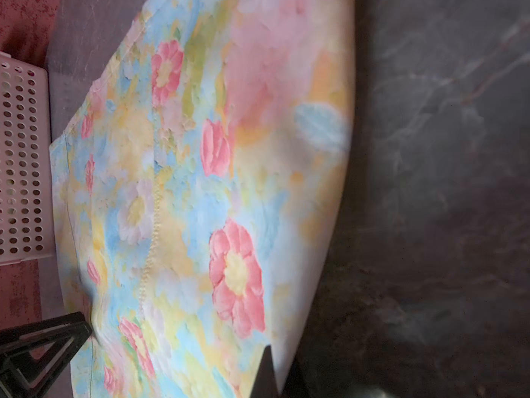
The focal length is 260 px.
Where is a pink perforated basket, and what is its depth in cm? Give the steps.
Position in the image: (13, 113)
Opposite edges: (11, 58), (19, 261)
Size in the image = sqrt((19 - 11)^2 + (261 - 58)^2) = 203 px
Physical size: about 31.2 cm
Depth = focal length * physical size / size in the image = 260 * 31.2 / 203 = 40.0 cm
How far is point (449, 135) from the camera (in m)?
0.075
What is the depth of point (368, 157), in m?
0.090
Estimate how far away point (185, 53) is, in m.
0.142
